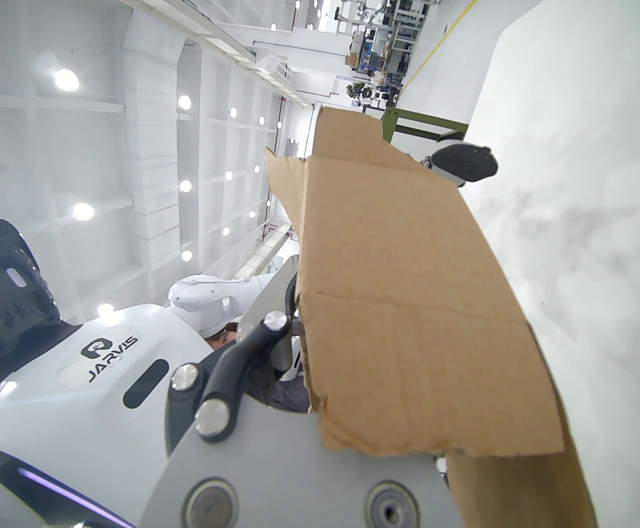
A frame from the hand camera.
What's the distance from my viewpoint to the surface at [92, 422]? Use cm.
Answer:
approx. 24.4cm
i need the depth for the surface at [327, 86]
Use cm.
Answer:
approx. 578.5cm
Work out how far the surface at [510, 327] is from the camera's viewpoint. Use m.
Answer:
approx. 0.069m
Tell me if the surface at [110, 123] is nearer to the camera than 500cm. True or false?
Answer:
true
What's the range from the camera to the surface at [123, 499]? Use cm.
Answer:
approx. 23.4cm
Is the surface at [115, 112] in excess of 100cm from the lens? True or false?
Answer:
true
